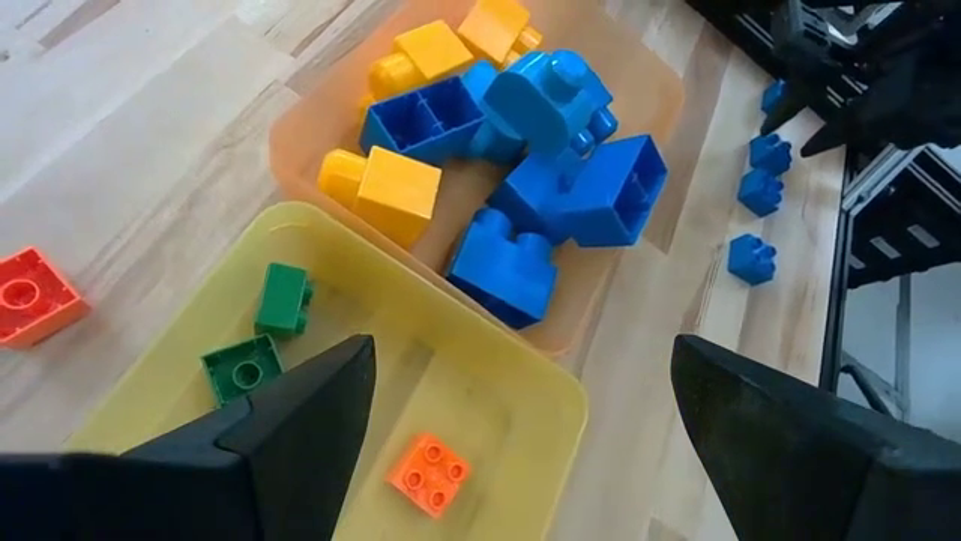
Operator: Where along the depth axis is the red brick, counting from the camera in millimetres?
Robot: Around 211 mm.
Operator: Left or right: which way must the jaws travel to line up with the red brick?
Robot: Left.
